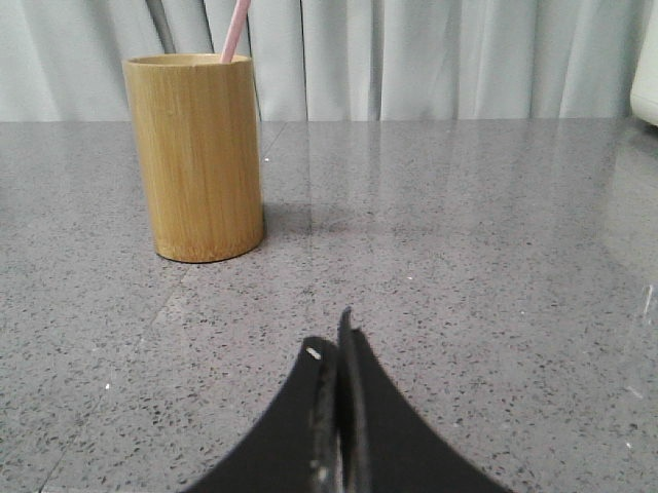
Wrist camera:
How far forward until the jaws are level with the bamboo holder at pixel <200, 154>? 21.9 cm in the pointing direction.
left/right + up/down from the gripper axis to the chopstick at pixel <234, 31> You'd move 5.9 cm to the left and 7.8 cm up.
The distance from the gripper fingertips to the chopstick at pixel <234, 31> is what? I estimate 25.1 cm.
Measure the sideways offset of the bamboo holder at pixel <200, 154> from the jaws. 8.4 cm to the left.
